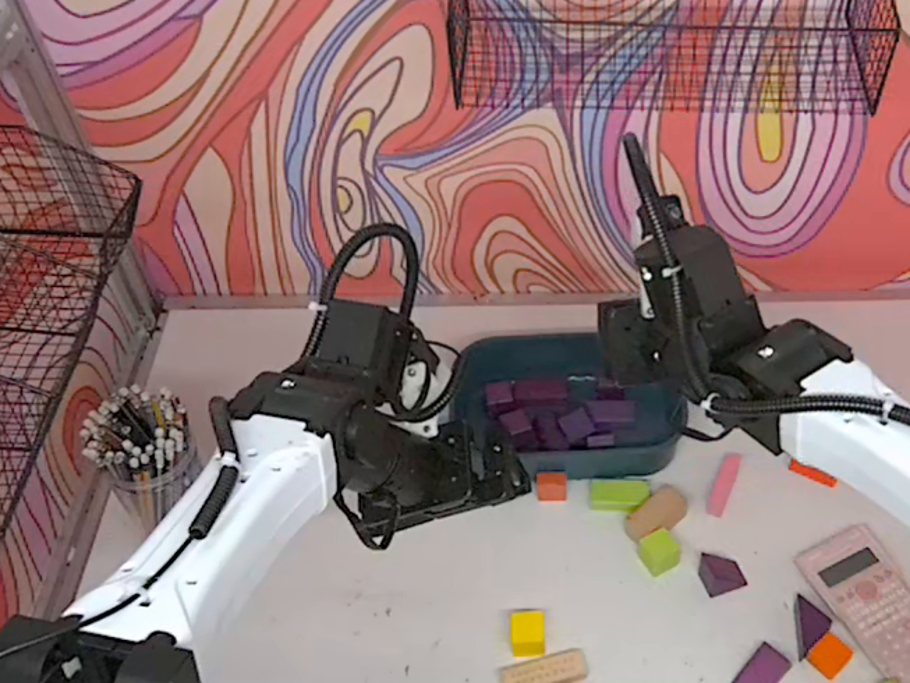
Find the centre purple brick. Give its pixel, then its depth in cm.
(765, 669), 92.6 cm
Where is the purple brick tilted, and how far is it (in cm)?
(553, 432), 107.3 cm
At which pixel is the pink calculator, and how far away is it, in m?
(852, 570), 0.977 m
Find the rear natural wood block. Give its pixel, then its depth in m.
(665, 508), 1.024 m
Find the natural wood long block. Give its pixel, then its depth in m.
(565, 668), 0.921 m
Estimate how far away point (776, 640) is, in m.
0.938
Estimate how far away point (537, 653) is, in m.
0.939
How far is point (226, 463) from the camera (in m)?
0.555
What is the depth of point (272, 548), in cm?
56.9
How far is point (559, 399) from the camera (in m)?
1.117
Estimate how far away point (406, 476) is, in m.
0.745
